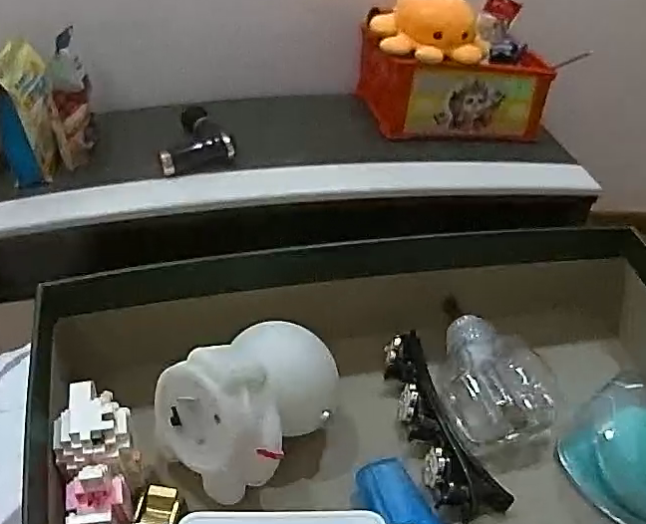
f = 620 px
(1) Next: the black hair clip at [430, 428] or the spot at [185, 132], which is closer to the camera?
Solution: The black hair clip at [430, 428].
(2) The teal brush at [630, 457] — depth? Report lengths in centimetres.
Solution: Approximately 21.0 cm.
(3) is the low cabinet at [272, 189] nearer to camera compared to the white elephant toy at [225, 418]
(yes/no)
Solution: No.
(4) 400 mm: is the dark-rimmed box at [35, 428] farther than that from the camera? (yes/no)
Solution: No.
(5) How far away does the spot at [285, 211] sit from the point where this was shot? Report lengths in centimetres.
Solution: Approximately 95.7 cm.
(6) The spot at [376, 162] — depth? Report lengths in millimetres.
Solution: Approximately 1035 mm.
